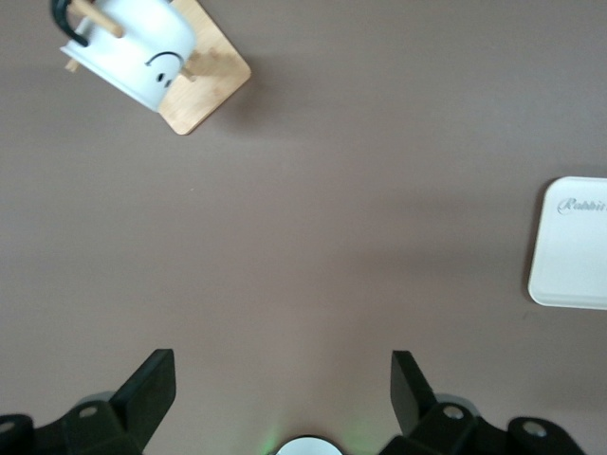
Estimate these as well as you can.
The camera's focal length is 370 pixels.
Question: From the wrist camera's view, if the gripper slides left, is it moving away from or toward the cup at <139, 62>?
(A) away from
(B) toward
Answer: (B)

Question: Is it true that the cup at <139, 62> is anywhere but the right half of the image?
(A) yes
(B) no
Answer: (A)

